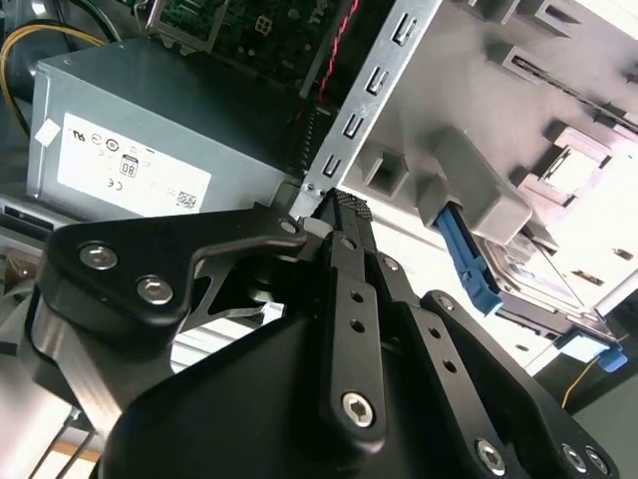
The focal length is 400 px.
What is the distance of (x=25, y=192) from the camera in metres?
0.224

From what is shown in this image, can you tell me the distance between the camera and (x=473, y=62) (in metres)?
0.316

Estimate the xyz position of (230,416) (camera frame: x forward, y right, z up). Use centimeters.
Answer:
(6.0, -1.3, -2.7)

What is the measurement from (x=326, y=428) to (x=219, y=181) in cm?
17.5

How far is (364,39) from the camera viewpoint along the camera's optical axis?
0.175 m

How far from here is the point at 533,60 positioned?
29.2cm

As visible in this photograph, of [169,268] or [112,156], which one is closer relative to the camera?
[169,268]

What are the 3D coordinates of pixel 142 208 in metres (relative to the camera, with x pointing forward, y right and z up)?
(0.225, -0.100, 0.017)

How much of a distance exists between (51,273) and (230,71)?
27.0cm

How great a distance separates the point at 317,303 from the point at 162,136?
0.148 m

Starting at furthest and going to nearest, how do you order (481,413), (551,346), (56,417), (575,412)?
1. (575,412)
2. (551,346)
3. (56,417)
4. (481,413)

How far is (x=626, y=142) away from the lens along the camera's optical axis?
34.0cm

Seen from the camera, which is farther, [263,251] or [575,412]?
[575,412]

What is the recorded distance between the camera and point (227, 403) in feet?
0.203

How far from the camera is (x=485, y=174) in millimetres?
258

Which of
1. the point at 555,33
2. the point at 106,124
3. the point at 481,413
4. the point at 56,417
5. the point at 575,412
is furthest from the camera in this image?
the point at 575,412

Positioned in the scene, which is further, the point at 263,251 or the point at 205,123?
the point at 205,123

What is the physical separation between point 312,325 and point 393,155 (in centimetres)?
28.4

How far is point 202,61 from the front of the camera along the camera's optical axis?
0.954 feet

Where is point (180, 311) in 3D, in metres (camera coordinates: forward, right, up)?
(0.071, -0.024, -0.013)

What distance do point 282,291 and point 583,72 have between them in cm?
33.8

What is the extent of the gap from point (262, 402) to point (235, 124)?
0.631ft

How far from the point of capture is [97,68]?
205mm
